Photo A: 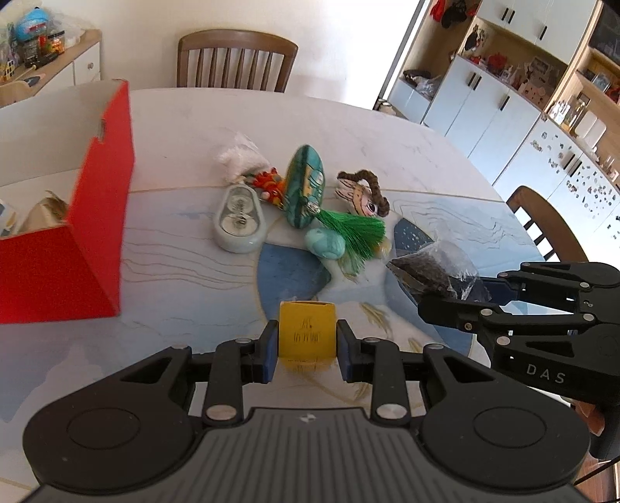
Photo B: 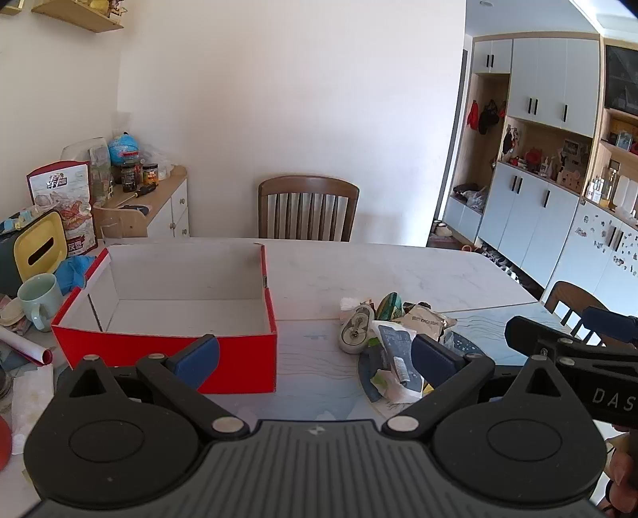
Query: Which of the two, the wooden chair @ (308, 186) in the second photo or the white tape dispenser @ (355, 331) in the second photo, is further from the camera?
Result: the wooden chair
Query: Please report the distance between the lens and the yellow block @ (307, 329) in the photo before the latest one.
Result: about 5.5 in
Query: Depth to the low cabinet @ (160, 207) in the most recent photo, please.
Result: about 32.4 in
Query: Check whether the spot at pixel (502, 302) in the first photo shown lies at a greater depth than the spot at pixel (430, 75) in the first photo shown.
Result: nope
